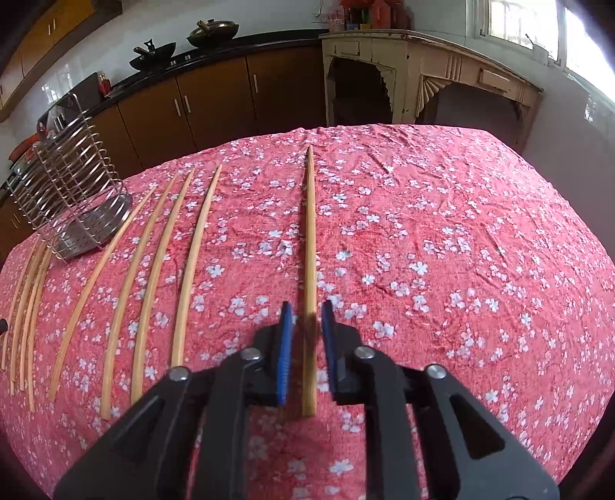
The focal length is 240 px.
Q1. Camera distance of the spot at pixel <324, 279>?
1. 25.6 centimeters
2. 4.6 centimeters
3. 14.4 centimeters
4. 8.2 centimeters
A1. 3. 14.4 centimeters

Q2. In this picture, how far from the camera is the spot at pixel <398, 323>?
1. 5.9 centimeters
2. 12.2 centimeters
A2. 2. 12.2 centimeters

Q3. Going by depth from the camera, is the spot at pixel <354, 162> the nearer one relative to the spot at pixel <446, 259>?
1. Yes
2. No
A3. 2. No

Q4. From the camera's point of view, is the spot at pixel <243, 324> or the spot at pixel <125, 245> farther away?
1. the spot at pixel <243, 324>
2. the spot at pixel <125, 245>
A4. 2. the spot at pixel <125, 245>

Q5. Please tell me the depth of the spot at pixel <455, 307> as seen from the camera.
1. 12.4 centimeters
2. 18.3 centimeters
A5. 1. 12.4 centimeters

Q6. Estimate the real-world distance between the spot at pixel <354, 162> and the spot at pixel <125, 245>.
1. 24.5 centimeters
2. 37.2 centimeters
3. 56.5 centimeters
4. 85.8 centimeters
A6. 1. 24.5 centimeters

